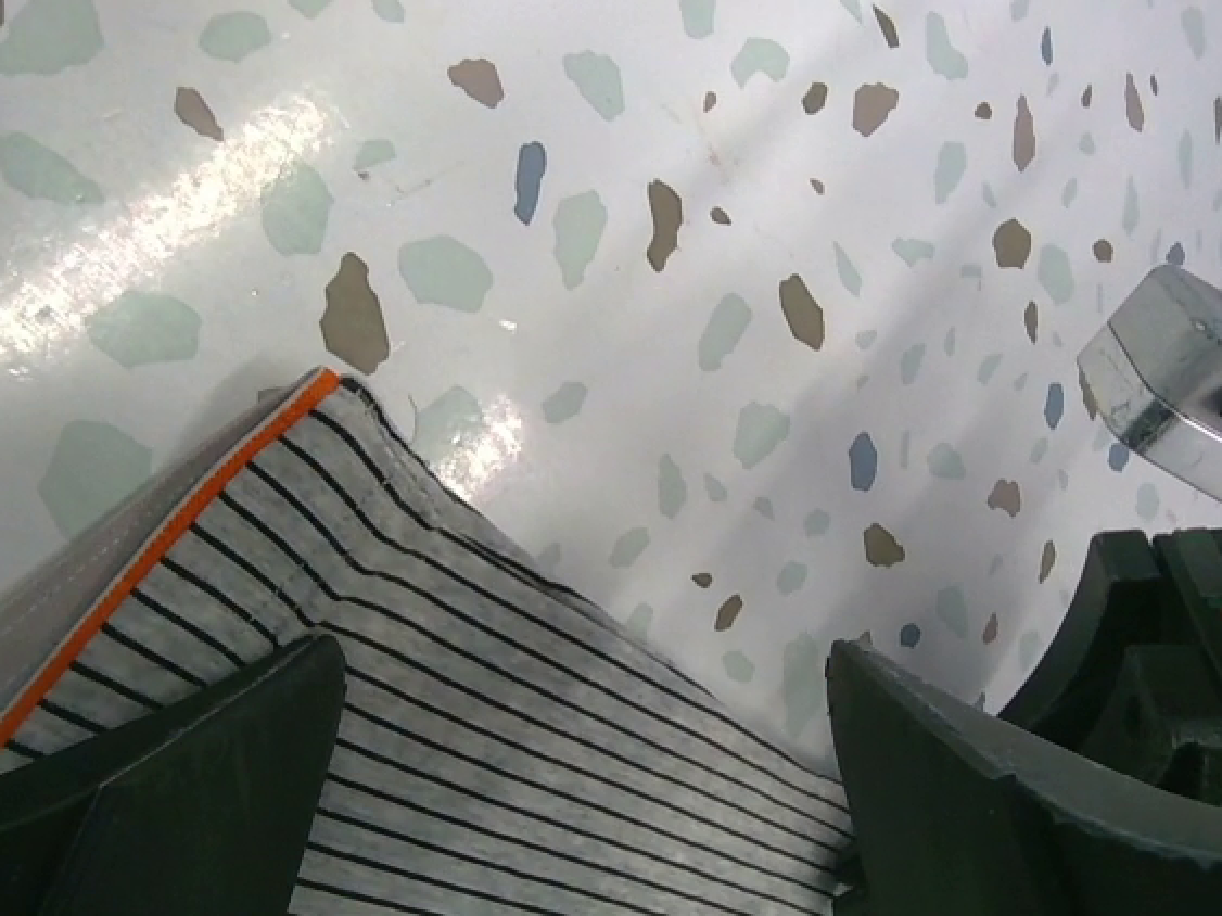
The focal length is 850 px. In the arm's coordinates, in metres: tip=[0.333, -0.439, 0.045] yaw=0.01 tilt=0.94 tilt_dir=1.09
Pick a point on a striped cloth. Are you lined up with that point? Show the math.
Striped cloth: pixel (556, 847)
Spot straight below the gripper: (508, 631)
Gap right in the picture ≈ 0.013 m
Gap up in the picture ≈ -0.049 m
Picture right, in the arm's axes = (cos(yaw), sin(yaw)) = (cos(0.01), sin(0.01)) = (1.000, 0.010)
Picture up, in the arm's axes = (-sin(yaw), cos(yaw)) = (-0.010, 1.000)
Move = gap right × picture right + gap up × picture up = 0.013 × (1.000, 0.010) + (-0.049) × (-0.010, 1.000) = (0.013, -0.049) m
New position = tip + move = (0.333, -0.439) + (0.013, -0.049) = (0.346, -0.488) m
Length of the move = √(0.013² + (-0.049)²) = 0.051 m
Lined up (within 0.02 m)? 0.051 ≥ 0.02, so no
